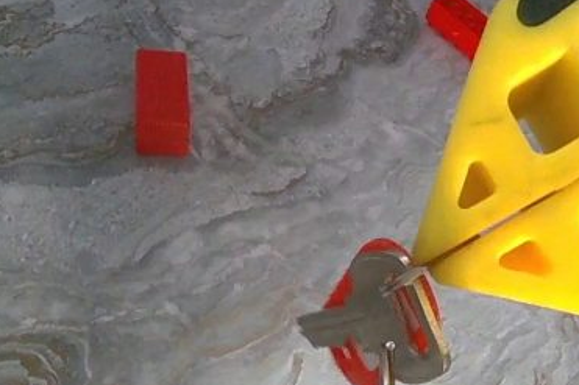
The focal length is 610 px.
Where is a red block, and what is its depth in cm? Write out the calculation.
Location: (161, 69)
Edge pixels: (162, 50), (162, 155)
Size in pixels = 155 - 50 = 105 px
Real size ≈ 6.6 cm
Distance from the camera = focal length × real size / size in pixels = 610 × 6.6 / 105 = 38.3 cm
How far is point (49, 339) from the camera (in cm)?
28.9
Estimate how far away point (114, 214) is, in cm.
33.5
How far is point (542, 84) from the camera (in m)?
0.084
